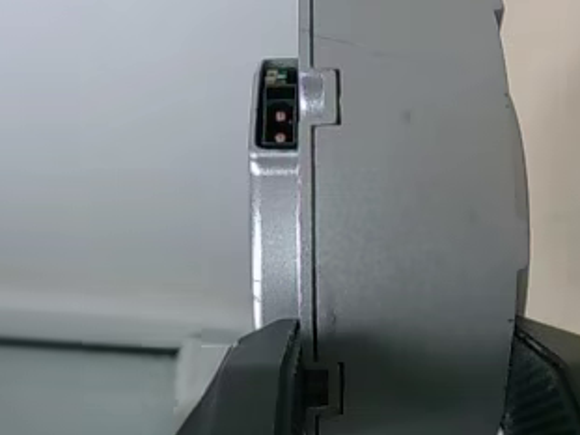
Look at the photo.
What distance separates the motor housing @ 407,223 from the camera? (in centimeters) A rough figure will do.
Its depth is about 9 centimeters.
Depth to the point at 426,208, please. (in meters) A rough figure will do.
About 0.09 meters from the camera.
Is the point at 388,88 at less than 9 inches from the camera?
yep
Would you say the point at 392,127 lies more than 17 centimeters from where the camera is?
nope
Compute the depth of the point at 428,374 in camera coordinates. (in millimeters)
About 90 millimeters from the camera.
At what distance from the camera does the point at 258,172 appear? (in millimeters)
Depth: 102 millimeters.
